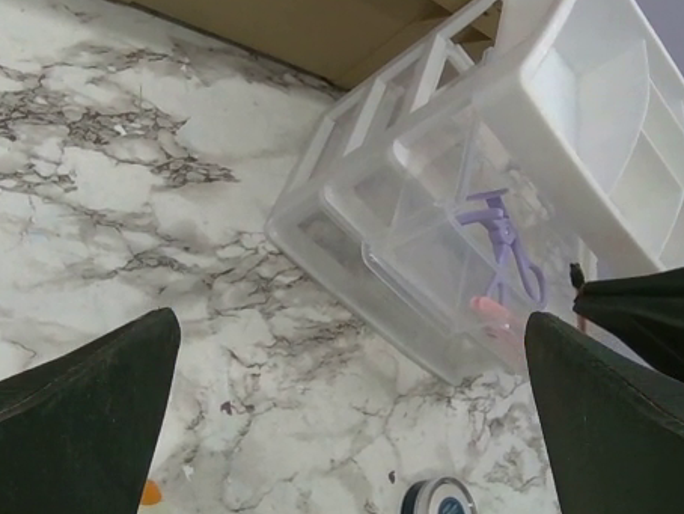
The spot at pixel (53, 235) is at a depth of 35 centimetres.
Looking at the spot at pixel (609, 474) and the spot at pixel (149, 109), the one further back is the spot at pixel (149, 109).
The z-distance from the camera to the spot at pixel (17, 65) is 37 centimetres.
